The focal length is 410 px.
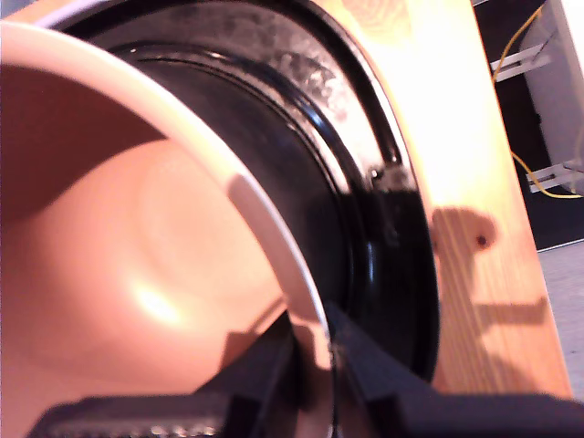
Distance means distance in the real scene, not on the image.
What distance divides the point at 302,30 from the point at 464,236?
0.194m

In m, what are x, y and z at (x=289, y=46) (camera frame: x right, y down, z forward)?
(-0.002, -0.062, 0.150)

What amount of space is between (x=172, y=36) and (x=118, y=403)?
0.473ft

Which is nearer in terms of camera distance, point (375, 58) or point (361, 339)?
point (361, 339)

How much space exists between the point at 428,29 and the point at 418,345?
21.3 cm

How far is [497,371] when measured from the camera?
0.290 meters

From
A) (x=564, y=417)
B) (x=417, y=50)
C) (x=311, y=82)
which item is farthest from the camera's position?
(x=417, y=50)

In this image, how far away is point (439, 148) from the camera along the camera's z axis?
280mm

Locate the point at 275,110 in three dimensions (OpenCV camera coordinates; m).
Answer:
(-0.007, -0.040, 0.154)

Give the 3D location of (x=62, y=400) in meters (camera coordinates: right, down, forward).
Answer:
(-0.089, 0.070, 0.159)

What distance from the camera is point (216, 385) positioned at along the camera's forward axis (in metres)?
0.083

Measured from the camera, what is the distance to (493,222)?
279mm

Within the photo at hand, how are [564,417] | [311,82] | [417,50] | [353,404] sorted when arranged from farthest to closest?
[417,50], [311,82], [353,404], [564,417]

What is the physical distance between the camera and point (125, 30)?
17.0cm

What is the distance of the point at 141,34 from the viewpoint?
0.167 meters

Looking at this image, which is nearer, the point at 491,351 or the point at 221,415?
the point at 221,415

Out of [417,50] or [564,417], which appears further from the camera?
[417,50]

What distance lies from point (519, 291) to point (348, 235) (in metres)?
0.189

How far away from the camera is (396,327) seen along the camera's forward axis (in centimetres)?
15.2

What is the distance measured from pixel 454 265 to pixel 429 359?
0.153m

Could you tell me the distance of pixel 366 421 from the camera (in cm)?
7.5

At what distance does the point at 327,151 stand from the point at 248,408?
0.102m

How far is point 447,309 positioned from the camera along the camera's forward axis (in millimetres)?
293
